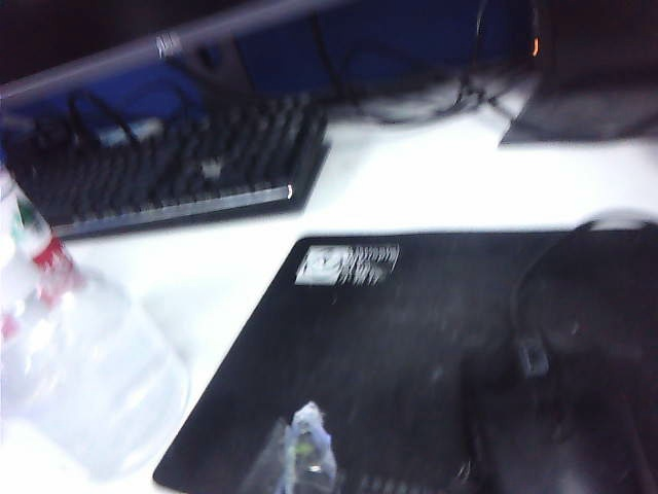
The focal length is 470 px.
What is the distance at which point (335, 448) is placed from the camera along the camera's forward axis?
0.751ft

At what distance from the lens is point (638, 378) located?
0.684 feet

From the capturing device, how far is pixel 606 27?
368 mm

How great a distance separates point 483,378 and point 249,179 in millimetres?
271

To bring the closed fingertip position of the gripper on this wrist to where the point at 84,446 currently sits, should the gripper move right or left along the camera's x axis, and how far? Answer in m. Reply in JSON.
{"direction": "left", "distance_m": 0.122}

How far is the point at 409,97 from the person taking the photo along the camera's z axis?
55.1cm

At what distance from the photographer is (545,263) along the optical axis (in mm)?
285

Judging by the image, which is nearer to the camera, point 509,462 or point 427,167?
point 509,462

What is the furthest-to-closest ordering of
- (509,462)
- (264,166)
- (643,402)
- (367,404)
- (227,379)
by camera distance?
(264,166), (227,379), (367,404), (643,402), (509,462)

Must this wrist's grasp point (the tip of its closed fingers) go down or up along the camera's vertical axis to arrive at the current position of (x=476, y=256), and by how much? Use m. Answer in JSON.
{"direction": "up", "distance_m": 0.030}

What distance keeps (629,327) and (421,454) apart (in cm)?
12.2

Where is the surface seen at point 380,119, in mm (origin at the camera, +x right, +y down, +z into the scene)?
(51, -139, 519)

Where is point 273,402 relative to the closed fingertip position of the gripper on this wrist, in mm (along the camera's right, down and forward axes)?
(-25, 51, 165)

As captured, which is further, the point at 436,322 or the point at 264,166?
the point at 264,166

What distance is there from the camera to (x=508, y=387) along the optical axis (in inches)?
7.78

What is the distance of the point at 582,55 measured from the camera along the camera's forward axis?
1.273 feet

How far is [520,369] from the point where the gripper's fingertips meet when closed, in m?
0.140

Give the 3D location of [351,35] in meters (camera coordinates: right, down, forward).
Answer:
(0.019, -0.243, 0.545)

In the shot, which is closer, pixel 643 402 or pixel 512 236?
pixel 643 402

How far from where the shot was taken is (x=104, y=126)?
0.634 m

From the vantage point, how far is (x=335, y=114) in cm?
57.4

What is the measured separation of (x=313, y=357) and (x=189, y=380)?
0.270 ft

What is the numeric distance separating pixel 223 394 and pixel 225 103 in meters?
0.357

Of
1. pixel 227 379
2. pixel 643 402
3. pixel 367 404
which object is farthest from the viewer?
pixel 227 379

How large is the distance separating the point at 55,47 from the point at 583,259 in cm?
48.9

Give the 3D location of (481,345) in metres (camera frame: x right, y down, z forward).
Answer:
(0.079, 0.054, 0.252)

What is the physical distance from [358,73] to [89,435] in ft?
1.565
